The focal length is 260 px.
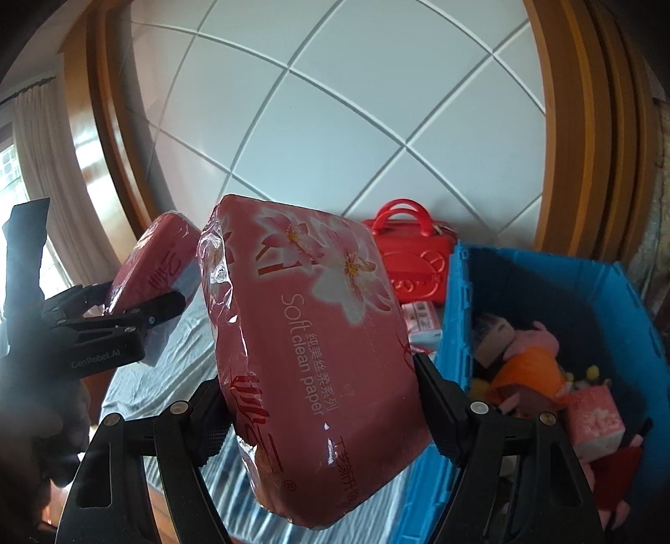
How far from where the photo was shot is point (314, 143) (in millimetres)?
699

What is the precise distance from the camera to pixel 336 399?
80 millimetres

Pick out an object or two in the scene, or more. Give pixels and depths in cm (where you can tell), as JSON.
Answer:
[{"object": "blue crate", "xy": [456, 318], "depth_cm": 30.9}, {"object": "red handbag", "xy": [411, 267], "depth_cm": 64.9}, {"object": "small pink box", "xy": [594, 422]}]

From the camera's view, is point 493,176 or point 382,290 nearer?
point 382,290

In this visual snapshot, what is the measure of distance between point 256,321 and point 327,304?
29mm

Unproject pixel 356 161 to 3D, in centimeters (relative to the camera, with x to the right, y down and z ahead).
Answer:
(7.9, -37.4, 70.7)

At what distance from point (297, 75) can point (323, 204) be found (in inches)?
17.34

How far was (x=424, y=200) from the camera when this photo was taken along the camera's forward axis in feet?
2.395

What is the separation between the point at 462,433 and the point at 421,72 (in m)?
0.783

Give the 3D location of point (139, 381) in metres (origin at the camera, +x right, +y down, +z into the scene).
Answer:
(-0.660, 0.331, 0.669)

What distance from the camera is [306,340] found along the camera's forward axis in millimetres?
85

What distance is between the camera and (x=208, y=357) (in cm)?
72.2

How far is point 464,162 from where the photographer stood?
62.0cm

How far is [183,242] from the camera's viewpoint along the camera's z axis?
6.39 inches

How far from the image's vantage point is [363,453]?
0.247ft

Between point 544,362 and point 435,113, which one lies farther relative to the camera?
point 435,113

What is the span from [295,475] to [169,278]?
157mm

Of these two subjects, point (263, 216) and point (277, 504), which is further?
point (263, 216)
